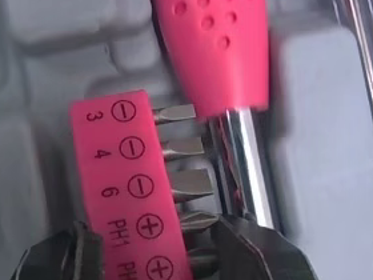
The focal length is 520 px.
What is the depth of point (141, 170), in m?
0.094
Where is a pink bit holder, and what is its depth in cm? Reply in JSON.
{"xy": [135, 220], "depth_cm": 9.3}
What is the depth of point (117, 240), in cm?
9.3
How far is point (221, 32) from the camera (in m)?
0.100
